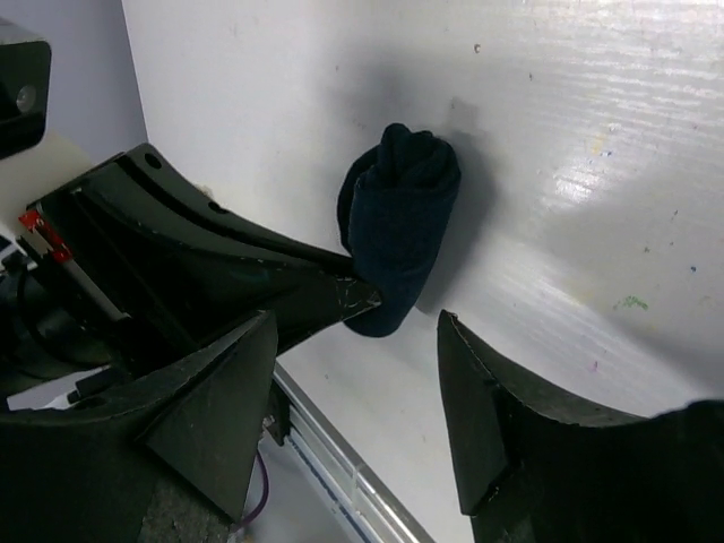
### the depth at the point at (88, 360)? Measure in cm. Leave out the unit.
19.3

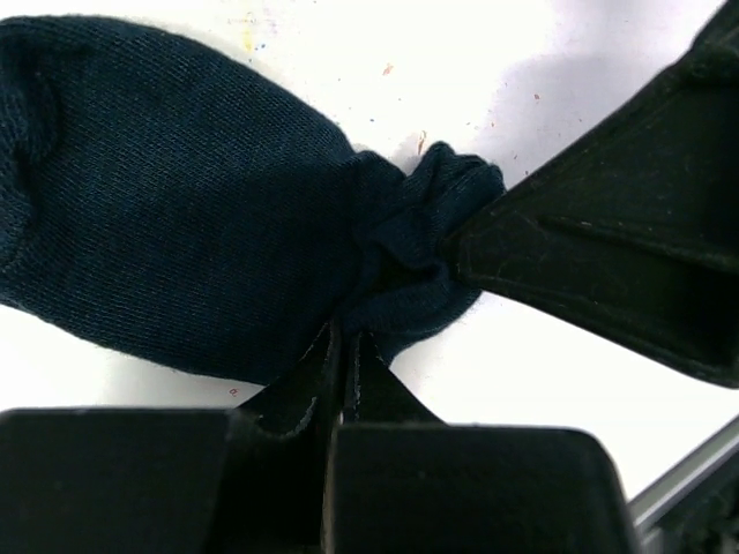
### the depth at the point at (80, 314)? Measure in cm. Leave out the unit.
10.8

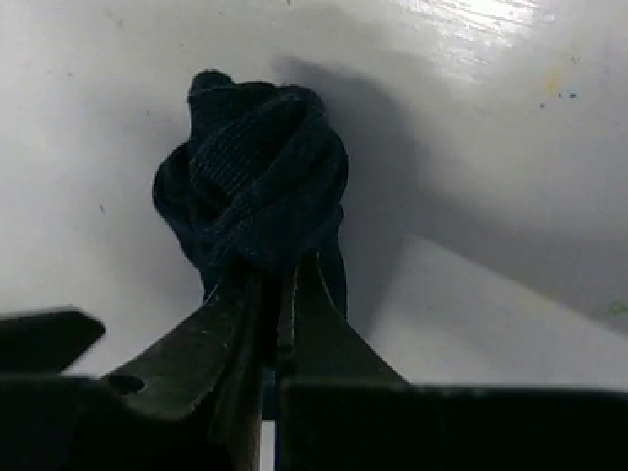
### the depth at the point at (232, 367)? Measure in cm. Leave out the unit.
8.4

